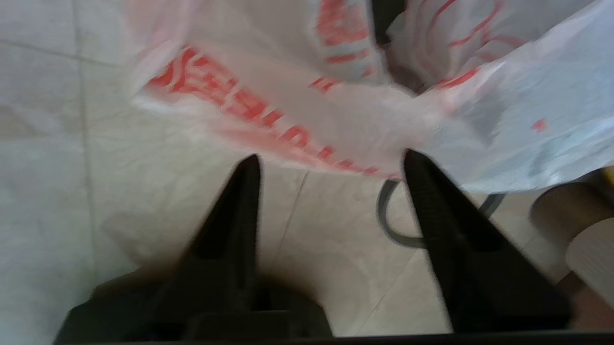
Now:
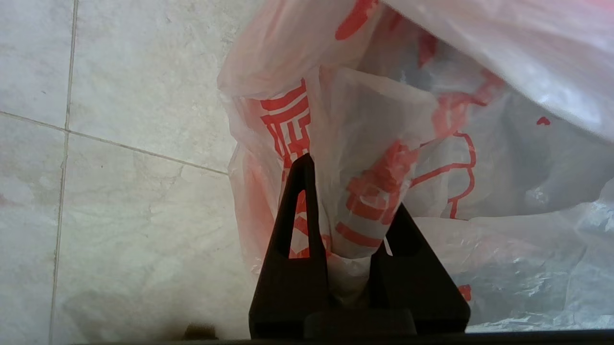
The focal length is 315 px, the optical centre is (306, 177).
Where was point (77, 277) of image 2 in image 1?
[109, 200]
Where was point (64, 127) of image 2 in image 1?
[76, 55]
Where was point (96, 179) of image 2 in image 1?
[112, 105]
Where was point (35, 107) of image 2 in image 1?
[46, 36]
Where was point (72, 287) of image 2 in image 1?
[106, 210]
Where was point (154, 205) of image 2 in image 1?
[167, 126]
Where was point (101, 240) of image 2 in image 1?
[125, 164]
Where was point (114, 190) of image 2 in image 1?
[130, 114]
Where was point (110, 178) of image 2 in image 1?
[125, 102]
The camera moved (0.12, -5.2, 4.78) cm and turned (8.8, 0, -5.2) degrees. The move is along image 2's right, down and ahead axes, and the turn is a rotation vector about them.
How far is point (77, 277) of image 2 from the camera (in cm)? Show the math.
In image 1: (109, 200)
Lens distortion: small
Corrected for the turn = (109, 200) rotated by (-8.8, 0, 5.2) degrees = (102, 231)
Disparity in y = 231 − 277 = -46 px
Pixels from centre = 231 − 177 = 54 px
Depth = (focal length × move down − pixels from centre × move ahead) / disparity = (315 × (-5.2) − 54 × 4.78) / (-46) = (-1638 − 258.12) / (-46) = -1896.12 / (-46) = 41.2 cm
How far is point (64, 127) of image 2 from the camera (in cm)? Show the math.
In image 1: (76, 55)
Lens distortion: small
Corrected for the turn = (76, 55) rotated by (-8.8, 0, 5.2) degrees = (97, 89)
Disparity in y = 89 − 127 = -38 px
Pixels from centre = 89 − 177 = -88 px
Depth = (focal length × move down − pixels from centre × move ahead) / disparity = (315 × (-5.2) − (-88) × 4.78) / (-38) = (-1638 − (-420.64)) / (-38) = -1217.36 / (-38) = 32.0 cm
